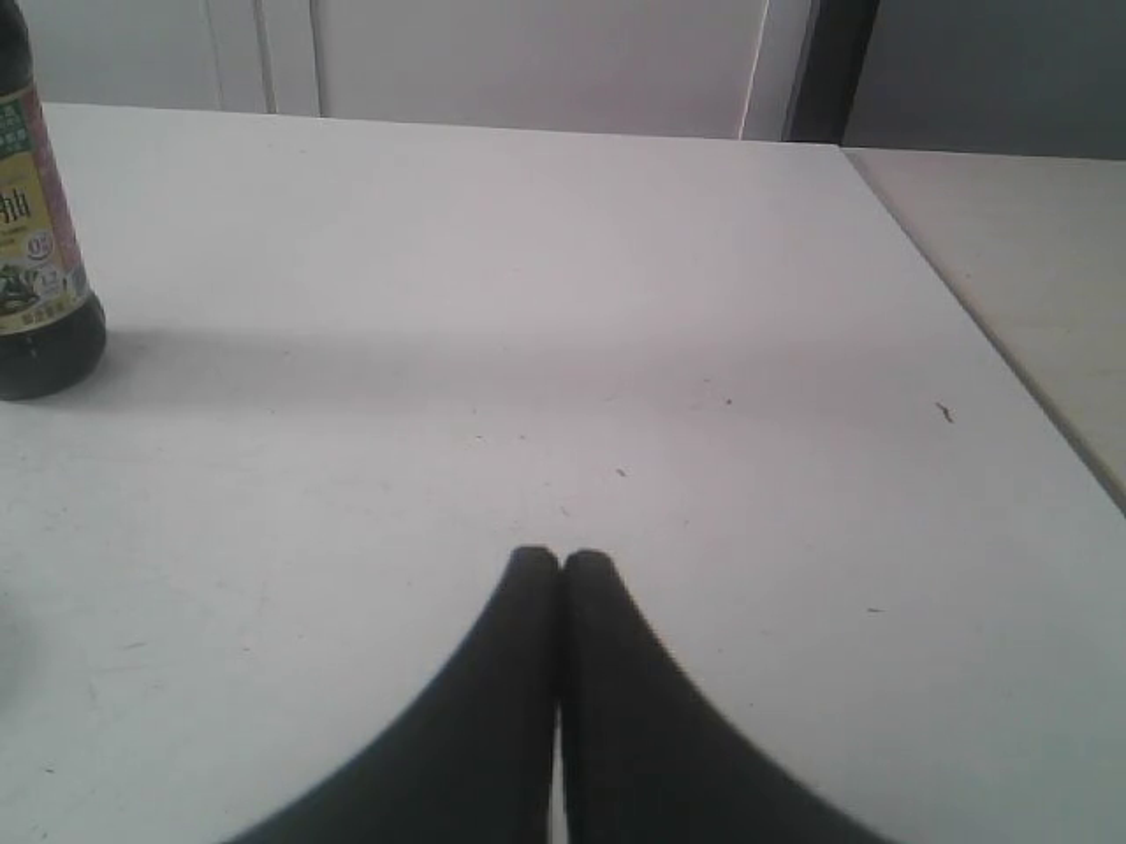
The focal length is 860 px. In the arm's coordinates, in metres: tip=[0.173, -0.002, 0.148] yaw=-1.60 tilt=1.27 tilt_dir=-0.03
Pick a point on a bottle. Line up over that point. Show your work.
Bottle: at (53, 317)
Where the gripper would land: below the picture
Offset right in the picture ≈ -0.212 m
Offset up in the picture ≈ 0.238 m
Picture right, in the arm's axes = (cos(yaw), sin(yaw)) = (cos(-1.60), sin(-1.60)) = (-0.029, -1.000)
Picture up, in the arm's axes = (-sin(yaw), cos(yaw)) = (1.000, -0.029)
Move = offset right × picture right + offset up × picture up = -0.212 × (-0.029, -1.000) + 0.238 × (1.000, -0.029) = (0.244, 0.205) m
Goal = tip + move = (0.173, -0.002) + (0.244, 0.205) = (0.417, 0.203) m
Distance to move = √(0.244² + 0.205²) = 0.319 m
Already lined up (within 0.02 m)? 0.319 ≥ 0.02, so no
